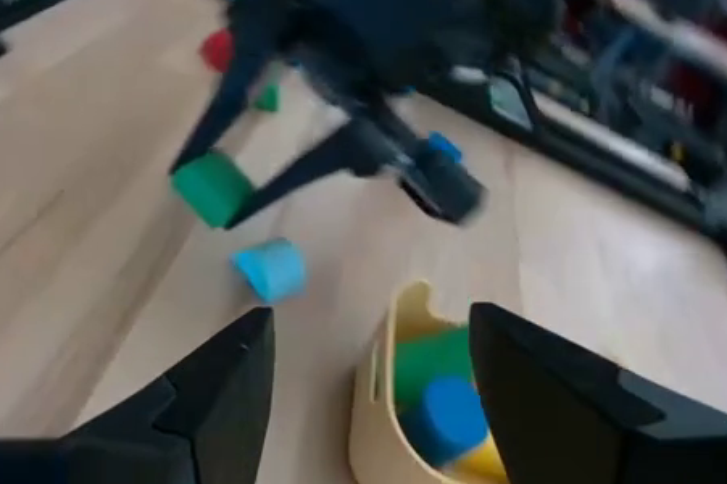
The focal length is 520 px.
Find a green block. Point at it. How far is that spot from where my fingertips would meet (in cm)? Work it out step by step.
Where the fingertips would meet: pixel (367, 324), depth ≈ 10.9 cm
Green block: pixel (210, 183), depth ≈ 23.6 cm
Ahead = object depth - fingertip depth = 23.6 - 10.9 = 12.7 cm
Right of the fingertips ≈ -5.9 cm
Down from the fingertips ≈ -4.2 cm
Distance = √(ahead² + right² + down²) = √(12.7² + (-5.9)² + (-4.2)²) = 14.6 cm
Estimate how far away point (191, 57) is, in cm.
43.5
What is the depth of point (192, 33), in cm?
46.3
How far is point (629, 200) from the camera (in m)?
0.600
